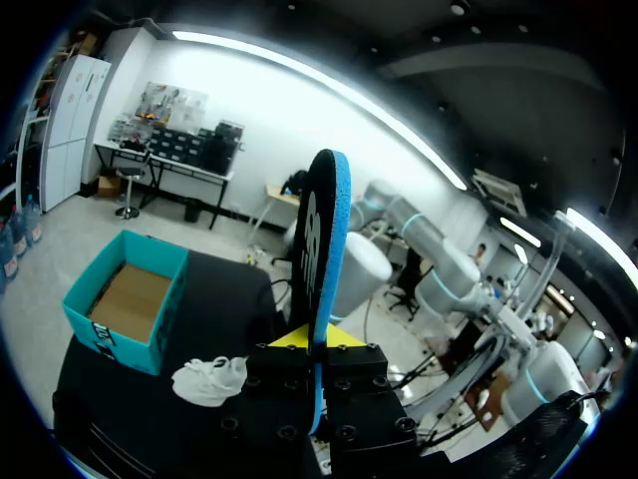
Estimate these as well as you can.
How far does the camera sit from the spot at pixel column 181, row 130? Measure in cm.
Close to 194.1 cm.
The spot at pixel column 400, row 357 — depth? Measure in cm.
The spot at pixel column 400, row 357 sits about 199.2 cm away.
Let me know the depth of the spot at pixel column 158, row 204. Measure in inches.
I'd say 95.7 in.
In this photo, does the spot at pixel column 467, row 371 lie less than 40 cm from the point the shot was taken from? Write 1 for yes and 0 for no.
0
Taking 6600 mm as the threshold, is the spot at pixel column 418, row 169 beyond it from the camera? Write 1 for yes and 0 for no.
0
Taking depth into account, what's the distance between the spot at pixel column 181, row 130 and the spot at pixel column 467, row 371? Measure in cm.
Just about 335.1 cm.
